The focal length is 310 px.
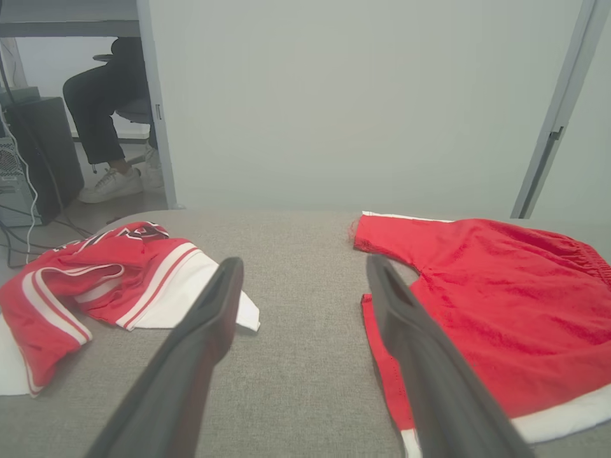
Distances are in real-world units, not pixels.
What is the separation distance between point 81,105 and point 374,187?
54.21 inches

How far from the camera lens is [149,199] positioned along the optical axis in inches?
74.72

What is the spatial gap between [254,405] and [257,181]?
27.41 inches

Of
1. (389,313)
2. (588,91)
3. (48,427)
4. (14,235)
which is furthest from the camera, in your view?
(14,235)

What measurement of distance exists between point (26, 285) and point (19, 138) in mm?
1176

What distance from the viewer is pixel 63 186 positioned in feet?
4.529

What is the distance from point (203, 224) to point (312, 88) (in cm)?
45.8

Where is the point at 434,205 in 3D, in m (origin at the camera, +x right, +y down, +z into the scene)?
(0.369, -0.067, 0.888)

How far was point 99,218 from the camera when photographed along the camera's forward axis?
161.3cm

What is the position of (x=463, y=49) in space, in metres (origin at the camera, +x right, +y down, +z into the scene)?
(0.364, -0.414, 0.719)

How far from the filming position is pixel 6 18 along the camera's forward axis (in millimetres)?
728

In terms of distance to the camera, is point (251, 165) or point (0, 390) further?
point (251, 165)

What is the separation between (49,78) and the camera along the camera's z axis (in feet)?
7.228

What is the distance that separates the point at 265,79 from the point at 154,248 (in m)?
0.565

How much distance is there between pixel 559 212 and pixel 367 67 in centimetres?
71.1

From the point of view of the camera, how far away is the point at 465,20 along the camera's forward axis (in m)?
0.694

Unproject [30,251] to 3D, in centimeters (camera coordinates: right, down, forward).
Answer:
(-101.9, 8.3, 113.6)

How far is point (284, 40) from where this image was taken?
0.717m

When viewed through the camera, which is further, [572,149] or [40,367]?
[572,149]

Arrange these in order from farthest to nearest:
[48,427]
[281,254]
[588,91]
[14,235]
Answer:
[14,235] → [588,91] → [281,254] → [48,427]

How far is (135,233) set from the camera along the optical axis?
1.125 feet

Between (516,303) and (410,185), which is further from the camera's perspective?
(410,185)

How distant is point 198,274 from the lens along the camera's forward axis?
0.330m
